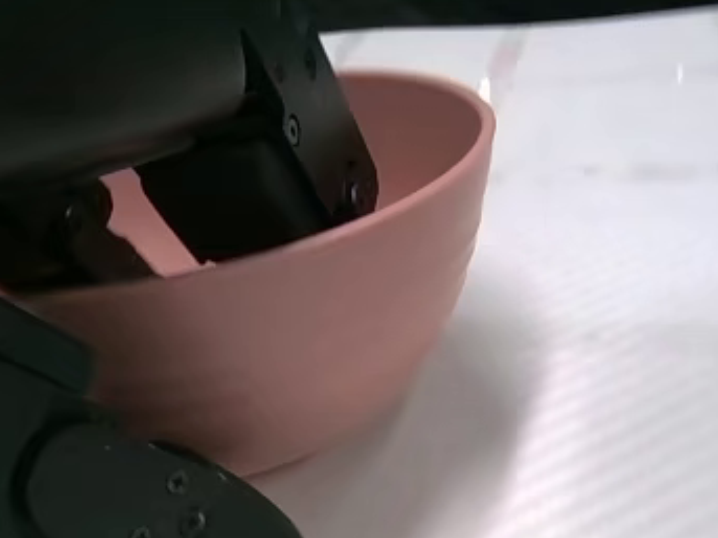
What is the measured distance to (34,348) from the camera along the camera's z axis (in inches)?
3.63

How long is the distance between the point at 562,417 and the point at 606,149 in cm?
14.4

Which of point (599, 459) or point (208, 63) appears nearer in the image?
point (208, 63)

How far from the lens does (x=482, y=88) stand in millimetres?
367

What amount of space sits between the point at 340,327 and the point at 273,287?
0.02 metres

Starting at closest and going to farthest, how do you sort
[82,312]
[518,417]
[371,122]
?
1. [82,312]
2. [518,417]
3. [371,122]

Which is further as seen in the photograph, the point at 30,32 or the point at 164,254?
the point at 164,254

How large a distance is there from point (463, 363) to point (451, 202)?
0.06 metres

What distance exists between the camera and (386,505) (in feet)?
0.50

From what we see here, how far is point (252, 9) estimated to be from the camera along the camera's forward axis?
0.343 feet

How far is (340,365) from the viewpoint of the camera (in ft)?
0.44

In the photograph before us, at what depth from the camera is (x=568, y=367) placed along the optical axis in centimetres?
18.5

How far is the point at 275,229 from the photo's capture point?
12.5cm

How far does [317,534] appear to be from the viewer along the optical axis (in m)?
0.15

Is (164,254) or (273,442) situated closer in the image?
(273,442)

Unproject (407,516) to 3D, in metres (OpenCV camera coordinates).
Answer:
(0.009, 0.045, 0.151)

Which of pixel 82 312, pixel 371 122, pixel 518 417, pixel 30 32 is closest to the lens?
pixel 30 32

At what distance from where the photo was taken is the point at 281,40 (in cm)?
11.6

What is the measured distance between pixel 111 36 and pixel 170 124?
0.038 feet

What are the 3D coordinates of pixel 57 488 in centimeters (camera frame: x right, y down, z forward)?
(-3.5, 2.5, 9.1)

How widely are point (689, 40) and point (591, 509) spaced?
0.29m

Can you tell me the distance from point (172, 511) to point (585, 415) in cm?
9.4

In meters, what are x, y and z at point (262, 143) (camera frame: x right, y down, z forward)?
(-0.014, -0.018, 0.119)
